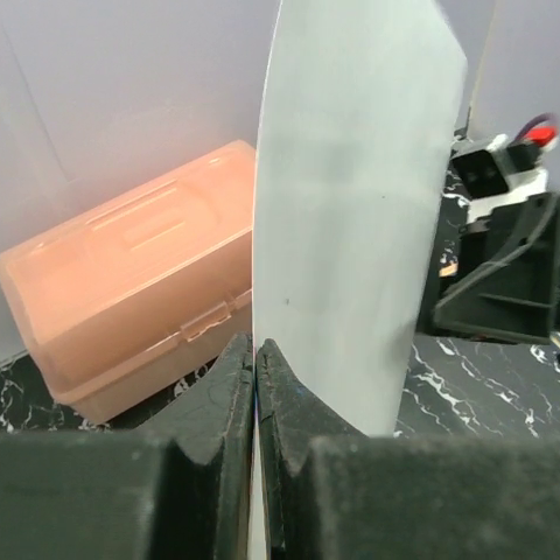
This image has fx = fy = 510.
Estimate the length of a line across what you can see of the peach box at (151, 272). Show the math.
True size ≈ 26.5 cm
Opposite edges: (115, 198), (198, 365)
Size in the image = sqrt((198 - 115)^2 + (365 - 198)^2) = 186 px
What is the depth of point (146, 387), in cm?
71.0
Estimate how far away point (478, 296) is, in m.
0.313
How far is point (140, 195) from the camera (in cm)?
71.7
